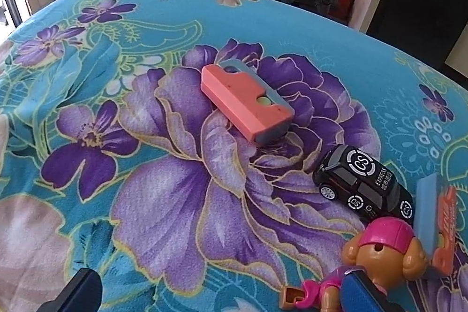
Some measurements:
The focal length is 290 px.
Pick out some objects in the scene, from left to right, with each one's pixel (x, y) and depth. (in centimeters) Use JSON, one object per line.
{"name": "orange and blue toy", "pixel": [257, 111], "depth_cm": 17.7}
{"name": "black toy car", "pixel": [346, 174], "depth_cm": 15.4}
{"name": "toy dog figure", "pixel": [389, 251], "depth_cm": 12.2}
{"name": "orange and blue toy", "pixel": [434, 227], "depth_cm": 13.8}

